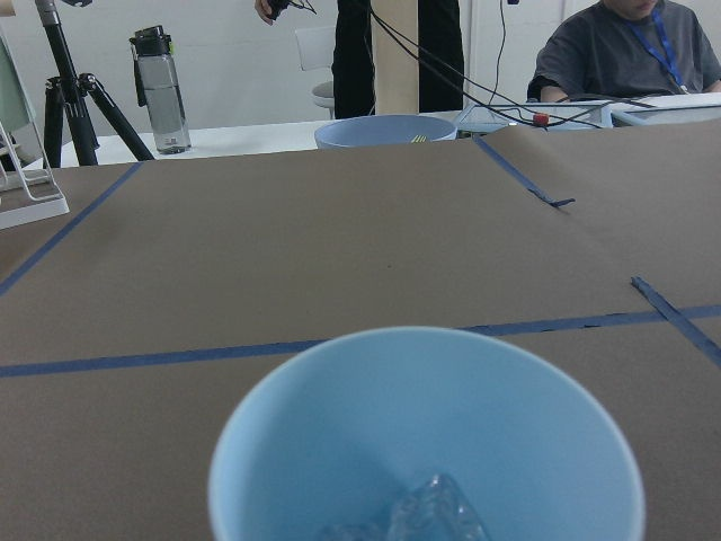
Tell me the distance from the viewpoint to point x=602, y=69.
148.6 centimeters.
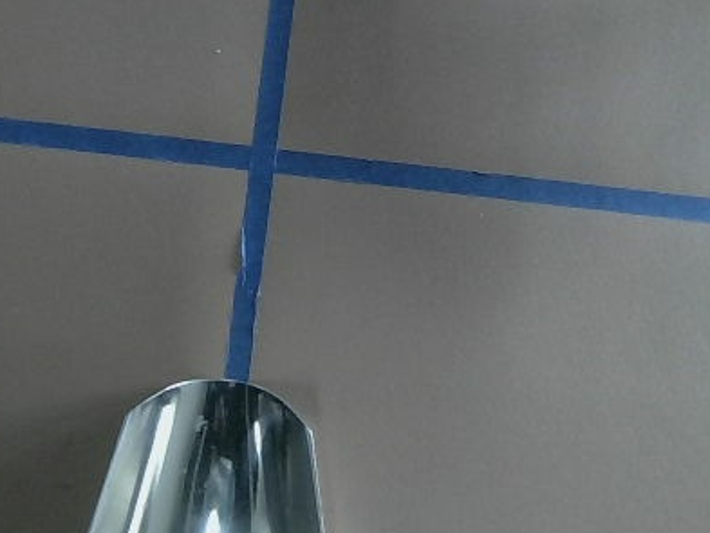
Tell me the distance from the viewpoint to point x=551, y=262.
34.3 centimeters.
